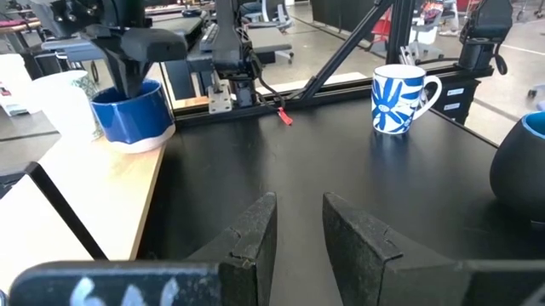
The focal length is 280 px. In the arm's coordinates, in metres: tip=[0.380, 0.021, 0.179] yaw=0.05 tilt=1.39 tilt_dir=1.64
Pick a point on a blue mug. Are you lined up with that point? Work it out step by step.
Blue mug: pixel (400, 80)
Going straight down, the gripper lands: below the image
Gap right in the image ≈ 0.184 m
Gap up in the image ≈ 0.351 m
Image right, in the arm's axes = (cos(yaw), sin(yaw)) = (cos(0.05), sin(0.05)) = (0.999, 0.050)
Image up, in the arm's axes = (-sin(yaw), cos(yaw)) = (-0.050, 0.999)
Move = gap right · image right + gap up · image up = 0.184 · (0.999, 0.050) + 0.351 · (-0.050, 0.999) = (0.166, 0.360) m
Goal = tip + move = (0.380, 0.021) + (0.166, 0.360) = (0.546, 0.381) m
Length of the move = √(0.166² + 0.360²) = 0.396 m
Lined up (within 0.02 m)? 0.396 ≥ 0.02, so no
